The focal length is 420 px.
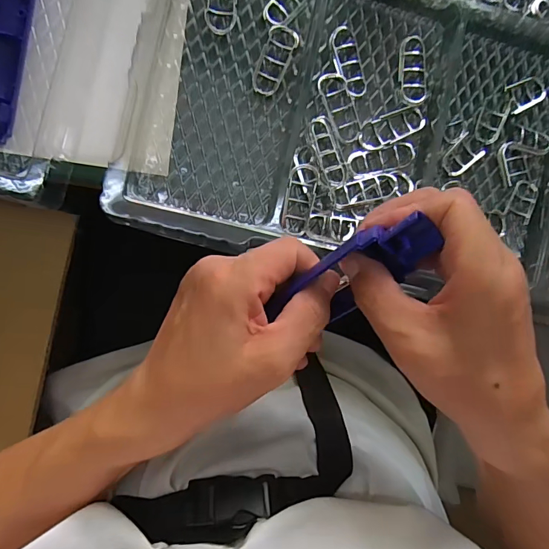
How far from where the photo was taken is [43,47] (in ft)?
0.966

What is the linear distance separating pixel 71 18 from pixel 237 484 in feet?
1.135

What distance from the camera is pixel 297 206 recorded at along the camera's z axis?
320mm

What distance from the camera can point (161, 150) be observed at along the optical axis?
0.996ft

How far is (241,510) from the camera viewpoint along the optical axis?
0.875 feet

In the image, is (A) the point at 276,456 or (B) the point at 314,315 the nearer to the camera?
(B) the point at 314,315

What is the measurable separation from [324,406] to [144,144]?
240 mm

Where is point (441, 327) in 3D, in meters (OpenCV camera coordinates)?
(0.081, 0.025, 0.202)

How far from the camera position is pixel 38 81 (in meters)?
0.293

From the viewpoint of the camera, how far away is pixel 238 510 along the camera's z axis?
266mm

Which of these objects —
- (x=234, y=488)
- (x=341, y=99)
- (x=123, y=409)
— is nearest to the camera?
(x=123, y=409)

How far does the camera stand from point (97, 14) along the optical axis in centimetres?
30.2

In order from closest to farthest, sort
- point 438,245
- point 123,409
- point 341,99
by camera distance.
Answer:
point 438,245 → point 123,409 → point 341,99

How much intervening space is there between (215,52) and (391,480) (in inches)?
13.71

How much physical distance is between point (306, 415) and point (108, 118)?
0.874ft

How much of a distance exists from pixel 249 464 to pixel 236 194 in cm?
19.2

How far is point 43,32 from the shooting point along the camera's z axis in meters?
0.294

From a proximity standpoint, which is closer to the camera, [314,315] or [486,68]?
[314,315]

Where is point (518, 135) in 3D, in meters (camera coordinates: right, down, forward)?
(0.196, -0.112, 0.337)

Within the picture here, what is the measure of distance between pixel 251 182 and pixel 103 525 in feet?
0.814

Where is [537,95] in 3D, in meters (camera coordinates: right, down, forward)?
(0.212, -0.144, 0.338)

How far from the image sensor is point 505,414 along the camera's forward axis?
0.202 metres

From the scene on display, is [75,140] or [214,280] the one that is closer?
[214,280]
